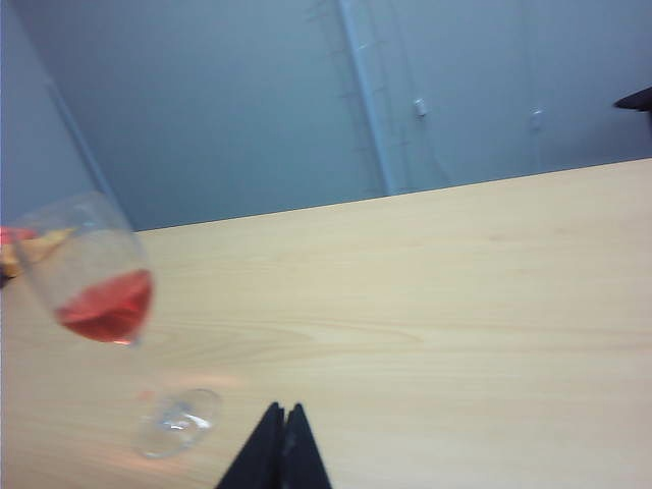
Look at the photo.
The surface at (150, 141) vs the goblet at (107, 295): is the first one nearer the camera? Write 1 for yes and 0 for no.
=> 0
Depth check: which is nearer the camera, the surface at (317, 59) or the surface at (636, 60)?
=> The surface at (636, 60)
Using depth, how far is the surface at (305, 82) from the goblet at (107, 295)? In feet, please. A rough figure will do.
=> About 6 ft
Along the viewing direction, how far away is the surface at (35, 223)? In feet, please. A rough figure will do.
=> About 1 ft
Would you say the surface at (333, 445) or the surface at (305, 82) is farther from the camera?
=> The surface at (305, 82)
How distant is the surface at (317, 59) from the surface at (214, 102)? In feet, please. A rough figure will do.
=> About 2 ft
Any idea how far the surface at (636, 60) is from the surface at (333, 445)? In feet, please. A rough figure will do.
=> About 6 ft
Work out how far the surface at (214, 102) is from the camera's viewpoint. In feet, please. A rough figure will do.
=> About 7 ft
